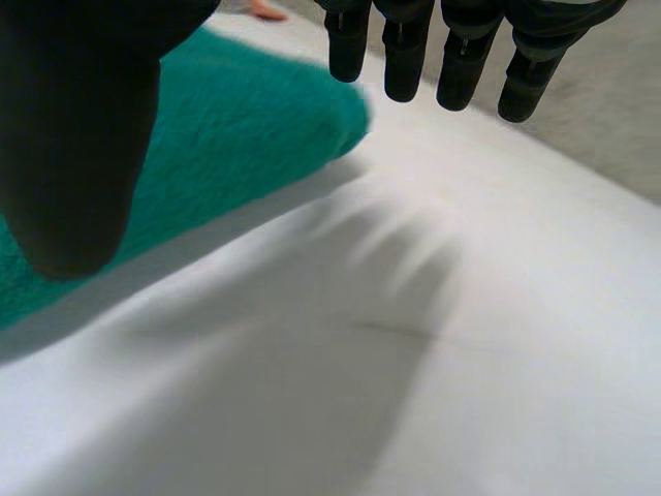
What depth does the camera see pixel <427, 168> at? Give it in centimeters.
I'd say 32.9 centimeters.
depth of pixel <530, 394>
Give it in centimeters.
It's about 17.4 centimeters away.
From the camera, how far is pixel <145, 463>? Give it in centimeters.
Approximately 10.8 centimeters.
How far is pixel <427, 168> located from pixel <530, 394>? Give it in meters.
Somewhere around 0.200 meters.
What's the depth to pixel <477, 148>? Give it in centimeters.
Depth: 42.7 centimeters.
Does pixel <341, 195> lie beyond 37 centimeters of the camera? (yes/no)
no
